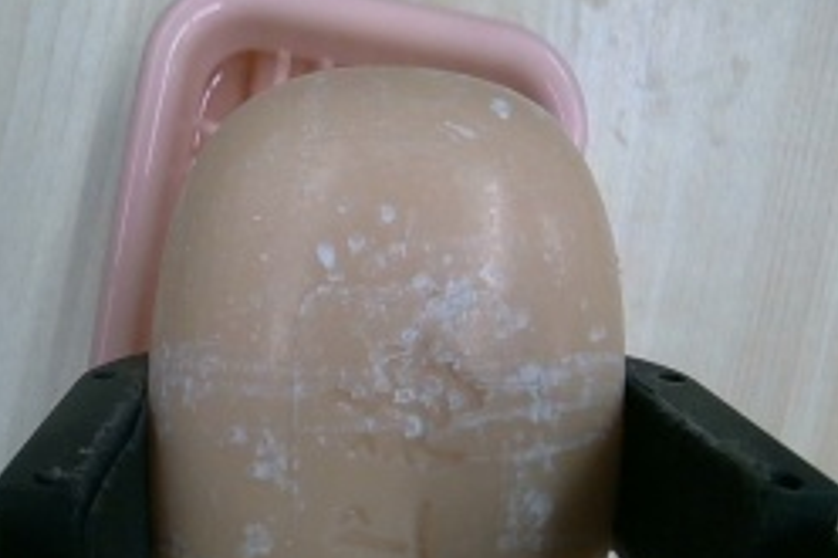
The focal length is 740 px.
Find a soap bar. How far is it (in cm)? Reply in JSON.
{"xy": [386, 346], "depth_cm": 7.3}
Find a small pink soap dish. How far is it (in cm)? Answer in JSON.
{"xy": [258, 28], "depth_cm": 13.9}
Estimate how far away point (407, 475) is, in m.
0.074
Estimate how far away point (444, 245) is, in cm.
7.3
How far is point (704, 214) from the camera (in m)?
0.173
